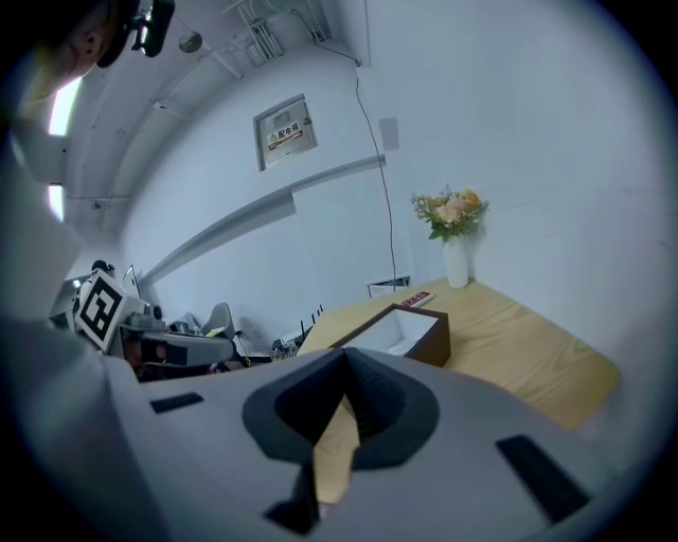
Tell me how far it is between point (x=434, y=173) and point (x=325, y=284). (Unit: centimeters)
91.3 centimeters
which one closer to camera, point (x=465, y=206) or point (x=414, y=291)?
Point (x=465, y=206)
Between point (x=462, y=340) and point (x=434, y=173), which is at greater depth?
Point (x=434, y=173)
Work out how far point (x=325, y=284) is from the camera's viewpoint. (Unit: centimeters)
112.6 centimeters
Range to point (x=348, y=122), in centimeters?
83.7 centimeters
